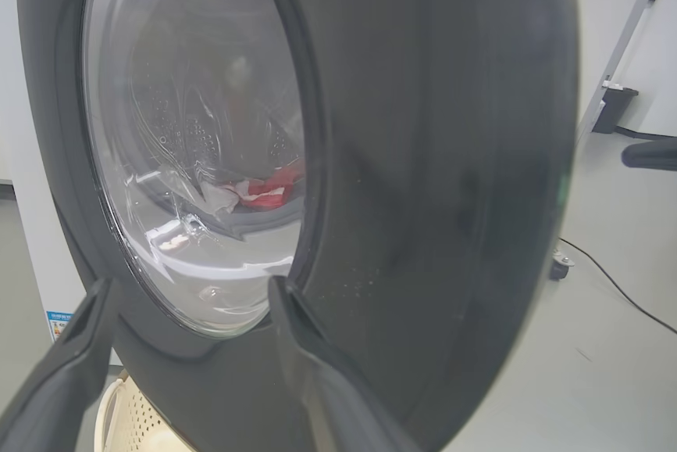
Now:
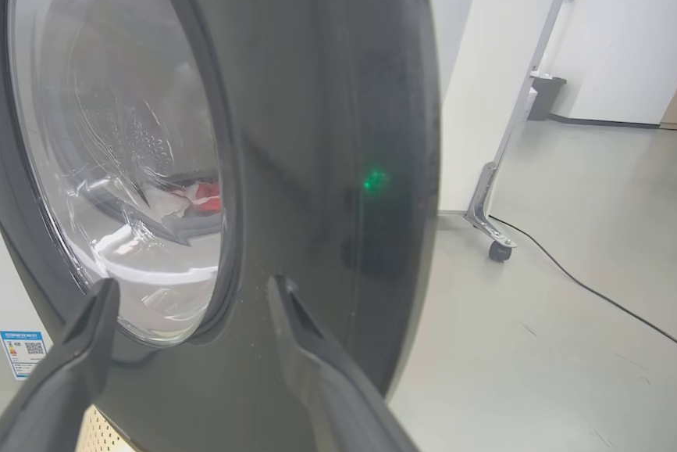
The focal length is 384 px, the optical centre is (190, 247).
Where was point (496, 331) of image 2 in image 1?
[548, 353]
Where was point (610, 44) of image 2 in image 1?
out of view
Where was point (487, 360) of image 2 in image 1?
[537, 382]
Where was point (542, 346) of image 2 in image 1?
[597, 373]
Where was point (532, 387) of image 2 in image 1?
[583, 414]
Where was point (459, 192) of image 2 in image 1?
hidden
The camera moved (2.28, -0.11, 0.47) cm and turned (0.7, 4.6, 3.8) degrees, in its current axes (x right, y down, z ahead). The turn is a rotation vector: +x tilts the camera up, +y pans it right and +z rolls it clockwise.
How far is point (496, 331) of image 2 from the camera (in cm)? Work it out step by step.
Match in image 1: (548, 353)
Lens distortion: too large to triangulate
Estimated depth ≈ 77.8 cm
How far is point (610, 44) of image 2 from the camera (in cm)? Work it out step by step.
Match in image 1: out of view, so can't triangulate
Estimated depth ≈ 220.6 cm
